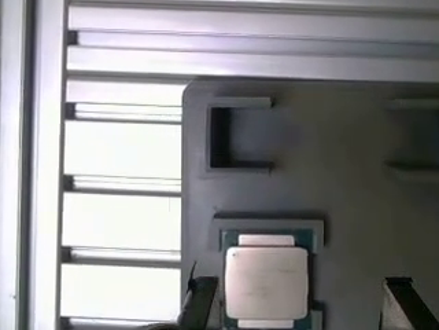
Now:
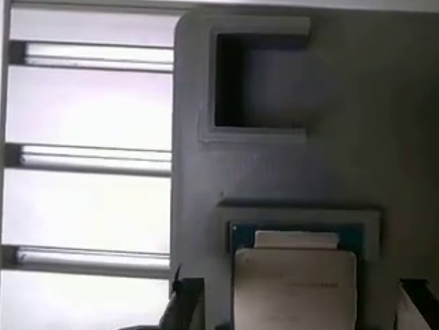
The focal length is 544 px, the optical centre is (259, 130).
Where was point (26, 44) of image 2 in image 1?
[76, 104]
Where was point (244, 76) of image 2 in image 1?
[230, 127]
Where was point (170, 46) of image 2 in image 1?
[179, 105]
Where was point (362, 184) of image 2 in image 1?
[313, 201]
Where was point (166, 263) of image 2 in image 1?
[178, 257]
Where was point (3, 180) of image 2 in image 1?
[62, 201]
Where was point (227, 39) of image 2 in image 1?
[217, 109]
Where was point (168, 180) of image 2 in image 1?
[179, 199]
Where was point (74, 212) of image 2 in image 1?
[113, 222]
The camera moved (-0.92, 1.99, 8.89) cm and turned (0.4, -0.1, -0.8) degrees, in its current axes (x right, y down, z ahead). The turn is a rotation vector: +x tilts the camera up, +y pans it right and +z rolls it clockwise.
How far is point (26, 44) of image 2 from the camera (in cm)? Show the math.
In image 1: (76, 104)
Lens distortion: small
With the camera's turn undone = (76, 104) rotated by (-0.4, 0.1, 0.8) degrees = (77, 105)
Parallax in y = 105 - 44 = 61 px
Pixels from centre = 105 - 130 = -25 px
Depth = (focal length * move down - pixels from centre * move ahead) / parallax = (544 * 1.99 - (-25) * 8.89) / 61 = (1082.56 - (-222.25)) / 61 = 1304.81 / 61 = 21.4 cm
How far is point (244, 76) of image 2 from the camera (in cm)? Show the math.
In image 1: (230, 127)
Lens distortion: small
With the camera's turn undone = (230, 127) rotated by (-0.4, 0.1, 0.8) degrees = (231, 130)
Parallax in y = 130 - 76 = 54 px
Pixels from centre = 130 - 130 = 0 px
Depth = (focal length * move down - pixels from centre * move ahead) / parallax = (544 * 1.99 - 0 * 8.89) / 54 = (1082.56 - 0) / 54 = 1082.56 / 54 = 20.0 cm
